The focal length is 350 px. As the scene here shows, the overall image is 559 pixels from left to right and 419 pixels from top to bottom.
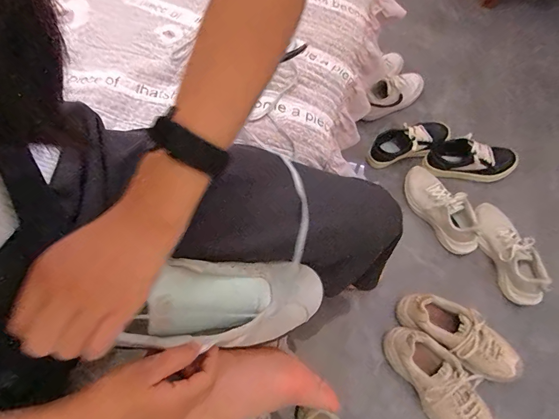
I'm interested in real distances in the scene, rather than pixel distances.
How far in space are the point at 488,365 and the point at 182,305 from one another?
0.680 meters

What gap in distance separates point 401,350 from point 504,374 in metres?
0.215

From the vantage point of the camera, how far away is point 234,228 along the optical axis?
0.370 metres

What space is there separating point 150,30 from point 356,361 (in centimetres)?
79.0

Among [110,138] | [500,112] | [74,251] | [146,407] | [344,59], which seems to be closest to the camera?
[74,251]

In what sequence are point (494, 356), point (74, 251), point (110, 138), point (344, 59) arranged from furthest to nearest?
point (494, 356)
point (344, 59)
point (110, 138)
point (74, 251)

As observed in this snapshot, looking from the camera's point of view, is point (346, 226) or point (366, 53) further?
point (366, 53)

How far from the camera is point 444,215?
877mm

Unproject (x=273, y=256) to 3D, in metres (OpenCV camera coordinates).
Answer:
(-0.006, 0.052, 0.380)

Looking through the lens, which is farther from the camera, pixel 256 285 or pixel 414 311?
pixel 414 311

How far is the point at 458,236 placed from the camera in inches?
33.87

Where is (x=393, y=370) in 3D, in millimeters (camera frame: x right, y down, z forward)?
(252, 357, 767)

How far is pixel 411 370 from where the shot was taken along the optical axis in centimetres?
70.1

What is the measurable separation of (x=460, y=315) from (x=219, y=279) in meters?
0.604

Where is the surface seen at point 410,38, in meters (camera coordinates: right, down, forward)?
(0.501, -0.654, 1.316)

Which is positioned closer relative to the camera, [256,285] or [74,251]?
[74,251]

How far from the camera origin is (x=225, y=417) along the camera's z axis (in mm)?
329

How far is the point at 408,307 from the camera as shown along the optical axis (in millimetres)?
763

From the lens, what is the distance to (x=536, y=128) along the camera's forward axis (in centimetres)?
117.0

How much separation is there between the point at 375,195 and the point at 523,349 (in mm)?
612

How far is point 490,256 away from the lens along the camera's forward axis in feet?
2.861

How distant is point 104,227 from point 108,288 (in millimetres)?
41

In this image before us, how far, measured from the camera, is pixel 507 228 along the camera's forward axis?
876 millimetres
